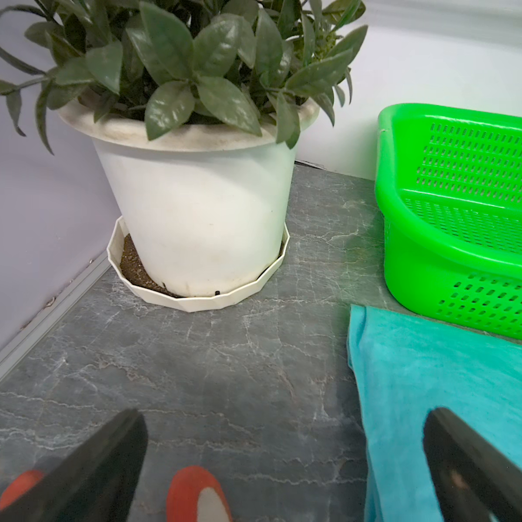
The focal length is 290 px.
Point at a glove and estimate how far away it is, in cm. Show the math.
Position in the image: (198, 493)
Edge pixels: (168, 493), (223, 493)
Size in pixels = 223 - 168 = 55 px
Real size ≈ 2.8 cm
Depth = focal length · real size / size in pixels = 290 · 2.8 / 55 = 14.8 cm
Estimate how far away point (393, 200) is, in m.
0.199
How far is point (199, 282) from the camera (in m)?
0.230
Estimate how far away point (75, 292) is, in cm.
25.3
